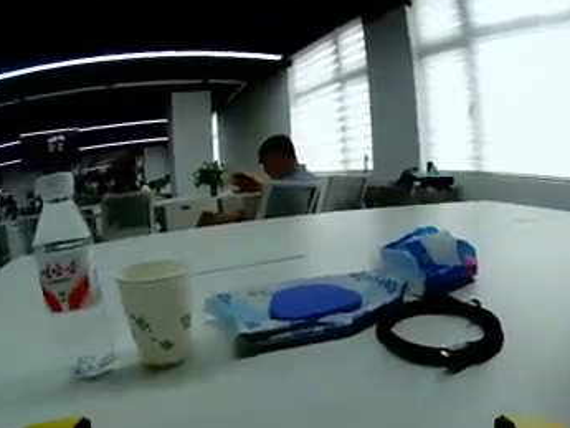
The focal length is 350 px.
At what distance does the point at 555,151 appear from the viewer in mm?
1774

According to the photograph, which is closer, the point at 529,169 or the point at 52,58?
the point at 529,169

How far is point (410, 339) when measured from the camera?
30.8 centimetres

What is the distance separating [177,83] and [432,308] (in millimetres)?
6187

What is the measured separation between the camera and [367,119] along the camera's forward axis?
3777 millimetres

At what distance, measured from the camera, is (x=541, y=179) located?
187.2 centimetres

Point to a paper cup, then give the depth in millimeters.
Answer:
(156, 313), 268 millimeters

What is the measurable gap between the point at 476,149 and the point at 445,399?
2730 millimetres

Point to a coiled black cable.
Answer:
(440,332)

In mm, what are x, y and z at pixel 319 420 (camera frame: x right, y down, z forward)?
(22, 137, 204)

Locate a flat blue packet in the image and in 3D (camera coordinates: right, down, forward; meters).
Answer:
(308, 304), at (0.025, 0.098, 0.370)

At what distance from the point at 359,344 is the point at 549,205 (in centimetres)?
224.1

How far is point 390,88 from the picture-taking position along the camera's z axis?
3320 millimetres

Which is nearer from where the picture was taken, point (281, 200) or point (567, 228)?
point (567, 228)

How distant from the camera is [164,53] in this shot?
13.895ft

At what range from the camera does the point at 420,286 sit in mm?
404

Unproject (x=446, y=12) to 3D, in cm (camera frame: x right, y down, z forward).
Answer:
(139.2, -186.6, 251.5)

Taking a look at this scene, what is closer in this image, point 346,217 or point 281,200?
point 346,217

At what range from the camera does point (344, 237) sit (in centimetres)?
86.5

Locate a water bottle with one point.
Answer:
(63, 275)

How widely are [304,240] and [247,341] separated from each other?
55.8 centimetres
